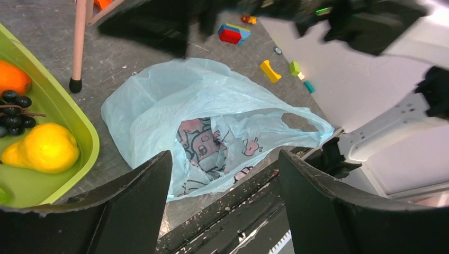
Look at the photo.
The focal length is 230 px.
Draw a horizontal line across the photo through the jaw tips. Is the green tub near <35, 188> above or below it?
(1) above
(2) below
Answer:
2
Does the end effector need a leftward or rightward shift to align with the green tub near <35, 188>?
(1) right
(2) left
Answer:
2
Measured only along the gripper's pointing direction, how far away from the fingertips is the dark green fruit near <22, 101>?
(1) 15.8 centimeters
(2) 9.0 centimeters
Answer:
1
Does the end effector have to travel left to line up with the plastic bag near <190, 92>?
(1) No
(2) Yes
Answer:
2
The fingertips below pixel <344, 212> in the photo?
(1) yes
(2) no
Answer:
2
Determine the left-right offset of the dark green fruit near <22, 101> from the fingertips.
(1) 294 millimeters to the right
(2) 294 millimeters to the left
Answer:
2
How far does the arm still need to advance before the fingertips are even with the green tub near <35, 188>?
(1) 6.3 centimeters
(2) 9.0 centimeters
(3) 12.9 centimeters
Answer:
1
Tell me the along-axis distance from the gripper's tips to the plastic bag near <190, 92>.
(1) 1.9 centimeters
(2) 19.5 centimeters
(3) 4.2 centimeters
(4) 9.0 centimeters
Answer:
2
